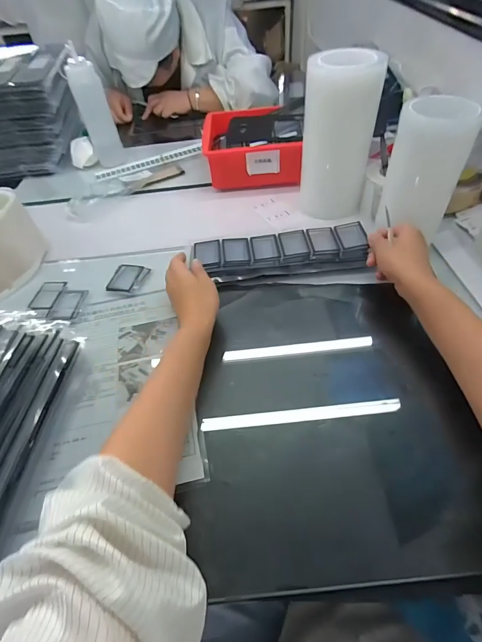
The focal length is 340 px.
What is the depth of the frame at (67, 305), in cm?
52.9
